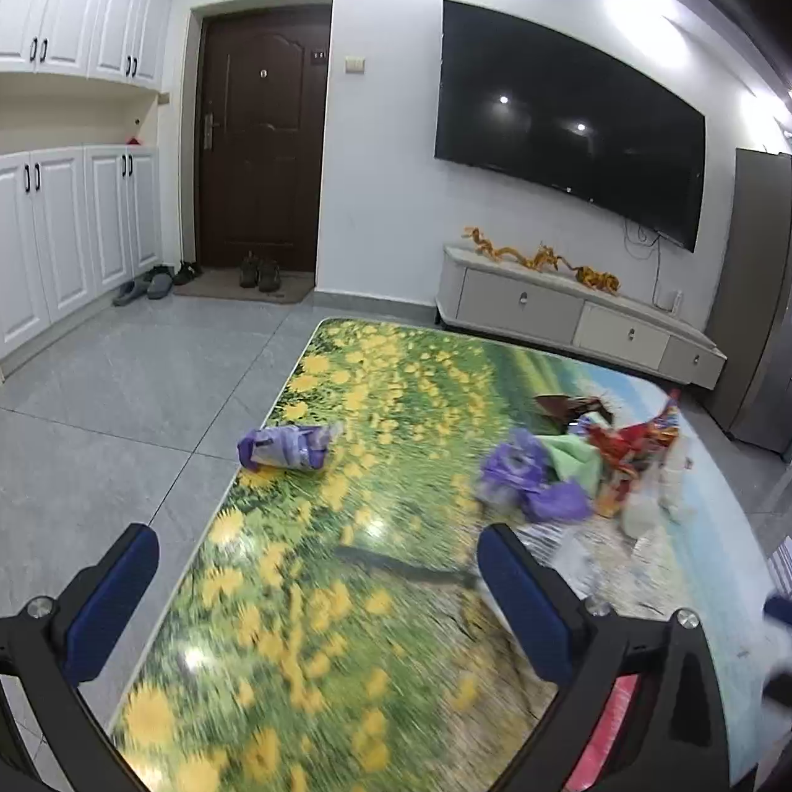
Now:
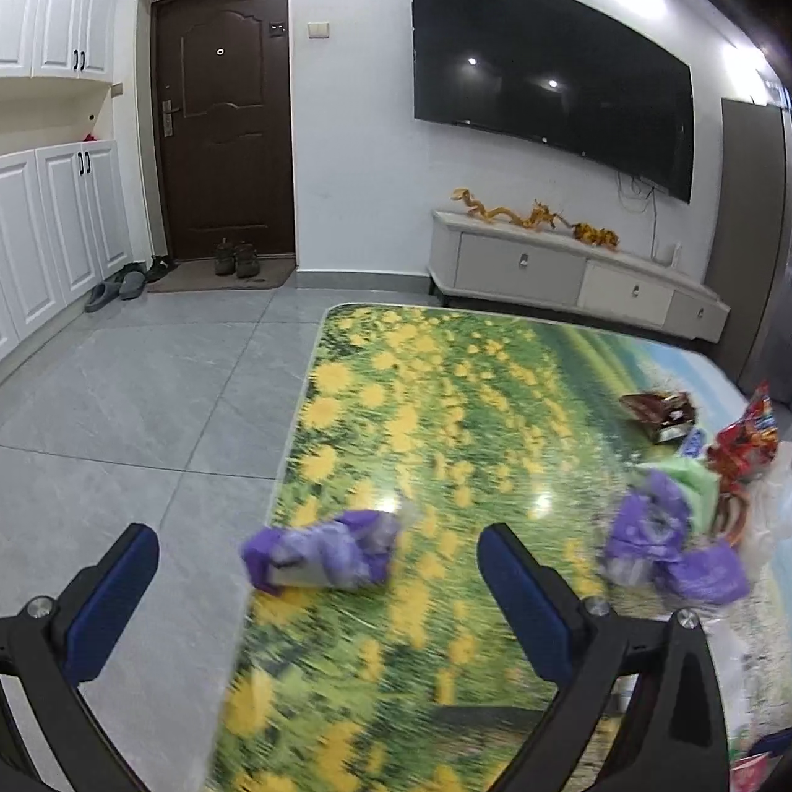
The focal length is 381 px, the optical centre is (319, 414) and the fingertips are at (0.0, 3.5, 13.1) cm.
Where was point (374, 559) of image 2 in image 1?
[314, 452]
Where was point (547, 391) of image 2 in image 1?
[474, 388]
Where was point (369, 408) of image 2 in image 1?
[335, 384]
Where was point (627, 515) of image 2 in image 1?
[494, 454]
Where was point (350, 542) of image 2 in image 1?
[300, 435]
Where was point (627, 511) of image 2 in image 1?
[495, 452]
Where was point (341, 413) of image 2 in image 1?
[316, 385]
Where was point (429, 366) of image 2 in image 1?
[386, 363]
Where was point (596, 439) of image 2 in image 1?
[505, 422]
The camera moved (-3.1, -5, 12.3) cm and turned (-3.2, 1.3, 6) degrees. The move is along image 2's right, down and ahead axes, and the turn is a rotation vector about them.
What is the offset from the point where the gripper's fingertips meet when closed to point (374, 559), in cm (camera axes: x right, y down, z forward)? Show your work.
Same point in image 1: (314, 452)
Lens distortion: too large to triangulate
Depth ≈ 15.2 cm
Right of the camera ≈ 2.3 cm
Down from the camera ≈ 6.1 cm
From the fingertips = (right, down, depth) - fingertips = (2.3, 6.1, 15.2) - (0.0, 3.5, 13.1) = (2.3, 2.6, 2.1) cm
Between the fingers? no
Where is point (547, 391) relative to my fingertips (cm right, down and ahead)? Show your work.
Same point in image 1: (474, 388)
Lens distortion: too large to triangulate
Depth ≈ 27.7 cm
Right of the camera ≈ 19.1 cm
Down from the camera ≈ -1.9 cm
From the fingertips = (right, down, depth) - fingertips = (19.1, -1.9, 27.7) - (0.0, 3.5, 13.1) = (19.1, -5.4, 14.6) cm
Between the fingers? no
